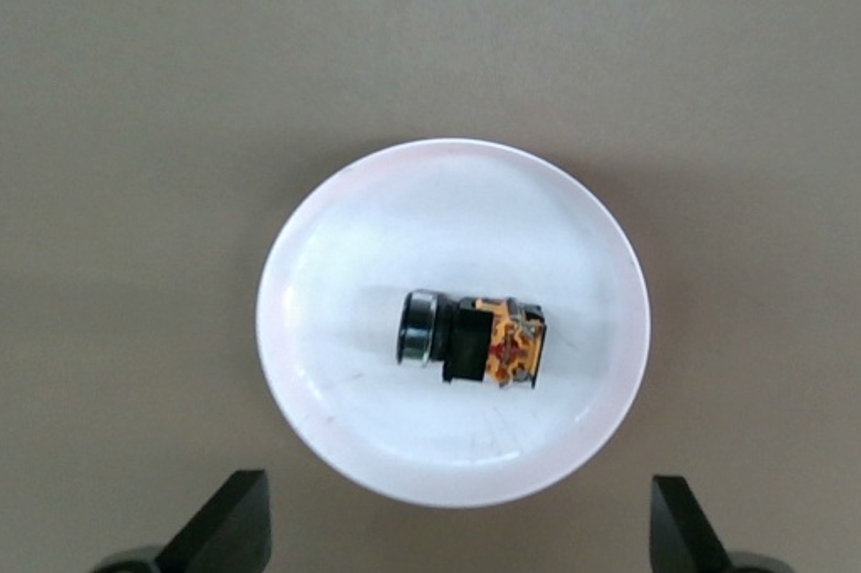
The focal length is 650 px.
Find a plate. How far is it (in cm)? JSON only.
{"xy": [454, 217], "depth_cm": 31.1}
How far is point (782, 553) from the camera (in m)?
0.359
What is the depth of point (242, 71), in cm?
29.6
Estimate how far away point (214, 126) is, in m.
0.302
